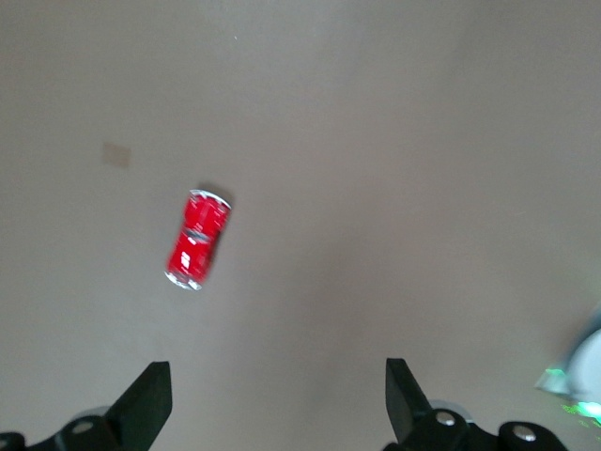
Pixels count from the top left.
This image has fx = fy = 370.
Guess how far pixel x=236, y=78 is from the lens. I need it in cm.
about 36.8 cm
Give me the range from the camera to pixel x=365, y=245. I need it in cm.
about 43.5 cm
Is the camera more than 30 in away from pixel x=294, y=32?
nope
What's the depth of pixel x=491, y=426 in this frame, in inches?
about 21.3 in
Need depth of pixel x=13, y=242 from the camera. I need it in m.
about 0.404 m
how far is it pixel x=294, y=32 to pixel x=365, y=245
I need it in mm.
about 242 mm
